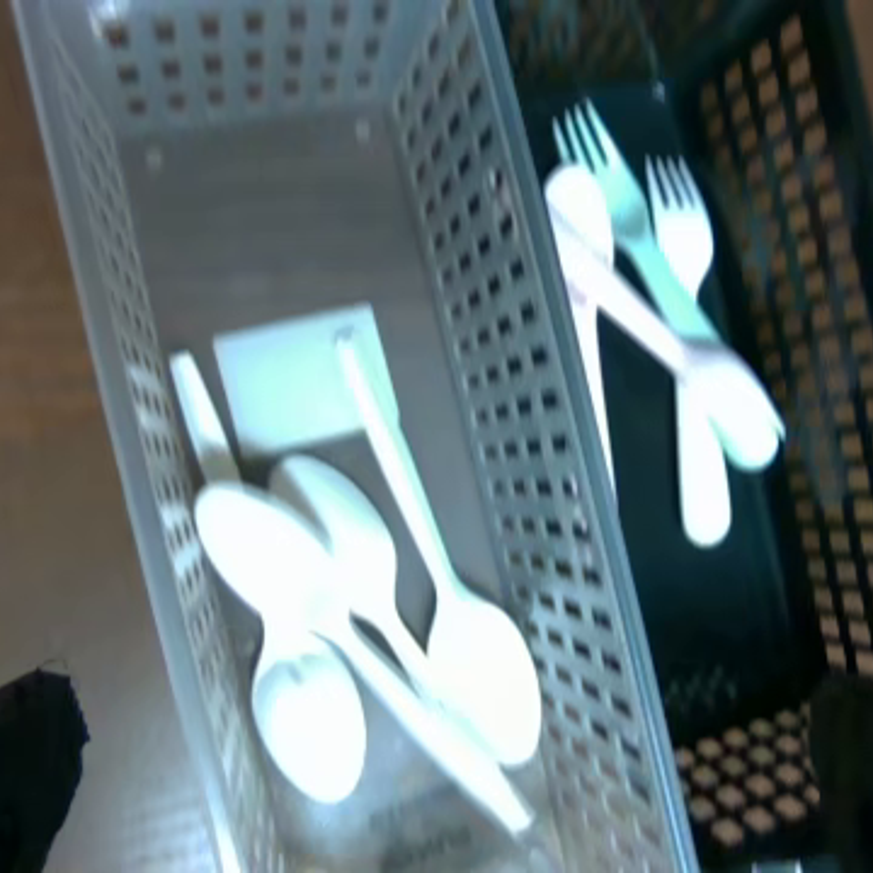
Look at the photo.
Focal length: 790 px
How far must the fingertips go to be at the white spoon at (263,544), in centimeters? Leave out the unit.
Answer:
18.2
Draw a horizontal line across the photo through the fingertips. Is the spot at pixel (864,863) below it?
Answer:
yes
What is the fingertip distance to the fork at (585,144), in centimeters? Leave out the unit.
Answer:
26.5
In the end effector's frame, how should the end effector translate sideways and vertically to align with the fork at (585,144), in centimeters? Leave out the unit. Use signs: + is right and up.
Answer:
[+5.8, +4.0]
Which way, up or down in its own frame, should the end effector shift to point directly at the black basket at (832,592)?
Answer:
down
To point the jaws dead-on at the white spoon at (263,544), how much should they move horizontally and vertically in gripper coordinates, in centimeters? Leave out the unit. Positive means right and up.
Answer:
[-5.9, -7.8]
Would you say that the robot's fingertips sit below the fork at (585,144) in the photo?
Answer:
yes
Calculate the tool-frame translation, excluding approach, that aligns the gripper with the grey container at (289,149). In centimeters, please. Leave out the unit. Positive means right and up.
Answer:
[-5.5, +3.9]
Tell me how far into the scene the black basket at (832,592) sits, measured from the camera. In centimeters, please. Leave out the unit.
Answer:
31.0
